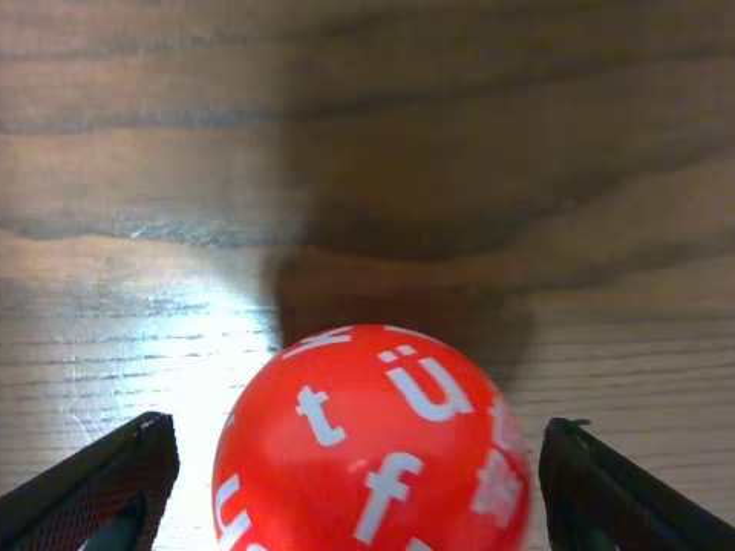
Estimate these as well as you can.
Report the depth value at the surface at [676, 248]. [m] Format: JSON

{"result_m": 0.126}

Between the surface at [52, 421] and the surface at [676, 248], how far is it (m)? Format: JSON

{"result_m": 0.173}

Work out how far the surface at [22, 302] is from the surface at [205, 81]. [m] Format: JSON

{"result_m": 0.077}

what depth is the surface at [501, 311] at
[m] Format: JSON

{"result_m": 0.129}

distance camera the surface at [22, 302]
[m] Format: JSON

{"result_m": 0.129}

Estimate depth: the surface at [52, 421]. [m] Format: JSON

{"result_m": 0.137}

